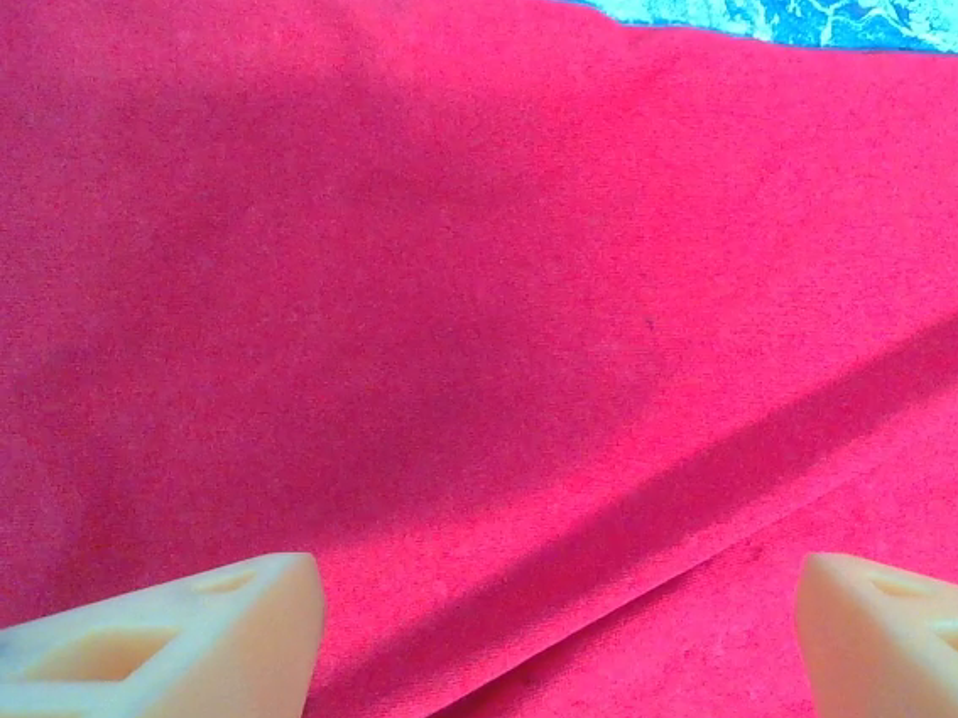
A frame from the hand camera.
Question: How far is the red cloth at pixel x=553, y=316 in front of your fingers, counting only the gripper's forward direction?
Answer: 6.0 centimetres

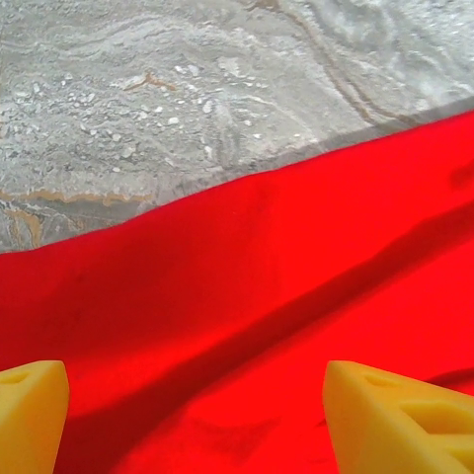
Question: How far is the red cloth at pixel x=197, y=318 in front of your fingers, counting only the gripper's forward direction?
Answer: 5.6 centimetres

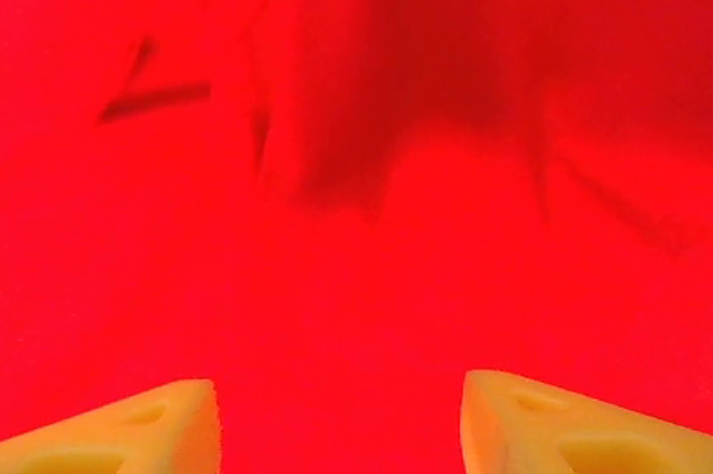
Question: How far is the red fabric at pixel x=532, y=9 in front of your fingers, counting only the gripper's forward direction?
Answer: 7.1 centimetres

